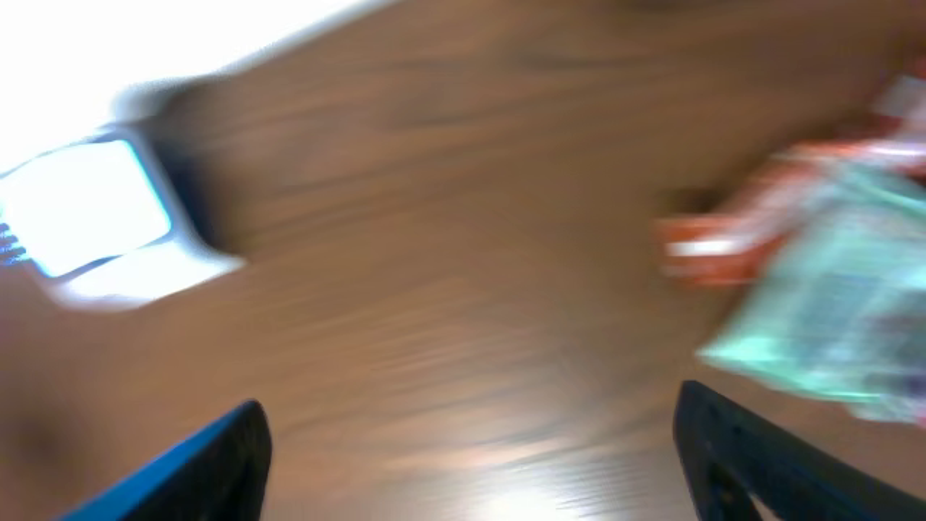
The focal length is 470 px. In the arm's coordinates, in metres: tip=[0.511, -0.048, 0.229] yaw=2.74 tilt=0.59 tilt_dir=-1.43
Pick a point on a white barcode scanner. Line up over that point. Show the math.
White barcode scanner: pixel (104, 214)
Going straight down, the gripper lands at: (573, 333)
Error right in the image ≈ -0.339 m
Error up in the image ≈ 0.083 m
Image right, in the arm's axes = (cos(yaw), sin(yaw)) = (cos(2.74), sin(2.74)) = (-0.920, 0.391)
Image up, in the arm's axes = (-sin(yaw), cos(yaw)) = (-0.391, -0.920)
Move = error right * image right + error up * image up = -0.339 * (-0.920, 0.391) + 0.083 * (-0.391, -0.920) = (0.279, -0.209) m
Goal = tip + move = (0.511, -0.048) + (0.279, -0.209) = (0.790, -0.257) m
Length of the move = sqrt(0.279^2 + (-0.209)^2) = 0.349 m
Lined up before moving (within 0.02 m)? 0.349 >= 0.02, so no
